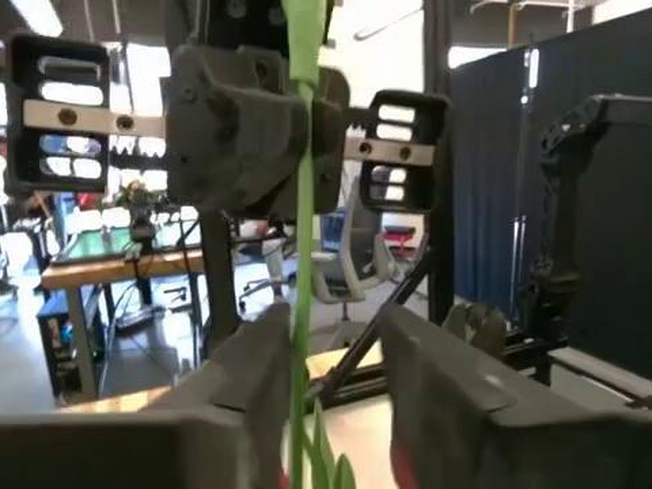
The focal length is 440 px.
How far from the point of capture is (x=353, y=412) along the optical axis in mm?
698

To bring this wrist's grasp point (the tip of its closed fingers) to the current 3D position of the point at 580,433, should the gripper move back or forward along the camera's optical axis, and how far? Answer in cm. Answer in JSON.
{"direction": "back", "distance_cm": 6.7}

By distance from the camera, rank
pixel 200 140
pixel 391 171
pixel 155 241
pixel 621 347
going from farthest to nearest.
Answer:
pixel 621 347 > pixel 155 241 > pixel 391 171 > pixel 200 140

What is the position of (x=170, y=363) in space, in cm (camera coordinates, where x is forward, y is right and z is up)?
(234.8, -85.6, -65.3)

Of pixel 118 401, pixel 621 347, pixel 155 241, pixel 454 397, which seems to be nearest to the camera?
pixel 454 397

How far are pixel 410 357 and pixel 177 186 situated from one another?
13.7cm

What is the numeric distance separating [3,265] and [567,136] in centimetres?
413.0

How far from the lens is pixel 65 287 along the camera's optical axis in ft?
5.486

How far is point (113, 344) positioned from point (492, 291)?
248.7 cm

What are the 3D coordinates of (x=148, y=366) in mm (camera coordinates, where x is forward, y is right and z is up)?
(2312, -964, -661)

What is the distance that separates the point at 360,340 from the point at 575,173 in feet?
1.533

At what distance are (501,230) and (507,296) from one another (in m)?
0.439

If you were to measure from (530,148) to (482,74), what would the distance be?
654mm

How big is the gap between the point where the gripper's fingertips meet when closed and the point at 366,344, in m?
0.625

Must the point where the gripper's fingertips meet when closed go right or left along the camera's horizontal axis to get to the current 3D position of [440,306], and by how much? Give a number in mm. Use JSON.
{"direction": "right", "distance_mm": 188}

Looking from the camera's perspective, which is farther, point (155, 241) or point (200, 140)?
point (155, 241)

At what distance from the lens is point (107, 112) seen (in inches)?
6.97

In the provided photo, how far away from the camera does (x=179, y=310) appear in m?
3.011

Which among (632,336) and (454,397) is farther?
(632,336)

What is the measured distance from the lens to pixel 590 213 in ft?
7.785

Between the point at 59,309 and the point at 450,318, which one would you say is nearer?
the point at 450,318

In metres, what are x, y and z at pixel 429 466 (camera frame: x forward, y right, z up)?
(0.077, 0.018, -0.039)

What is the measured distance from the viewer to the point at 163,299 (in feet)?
10.555

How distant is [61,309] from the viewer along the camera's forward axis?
2.249 metres

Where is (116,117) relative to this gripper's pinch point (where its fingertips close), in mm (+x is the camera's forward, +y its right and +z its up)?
(70, -91, 74)

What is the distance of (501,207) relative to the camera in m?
2.915

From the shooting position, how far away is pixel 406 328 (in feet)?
0.298
